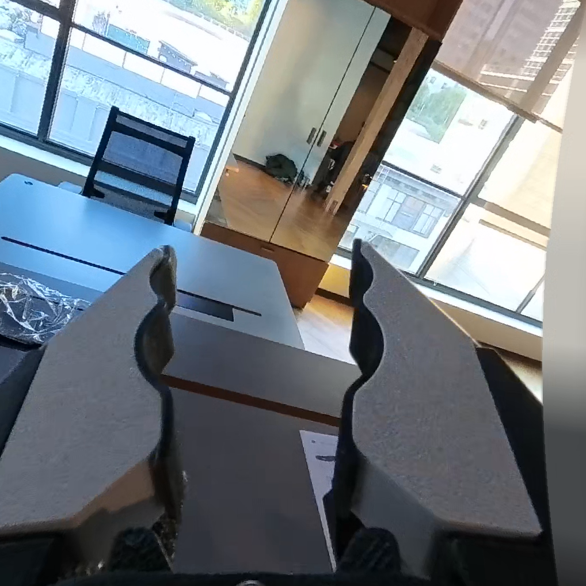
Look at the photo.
Where along the depth axis is point (64, 135), counting from the camera? Answer: 326 cm.
Say the depth of point (360, 318). Answer: Close to 11 cm.
So how far away from us is point (206, 174) in this picture? Answer: 360 cm.
Which one is more in the foreground, point (462, 419) or point (383, 250)? Answer: point (462, 419)
Which object has the greater depth, point (131, 165) or point (196, 489)? Answer: Point (131, 165) is deeper.
Estimate how far point (462, 419) lies from point (206, 174) in the physical scene. Answer: 371 cm or so.
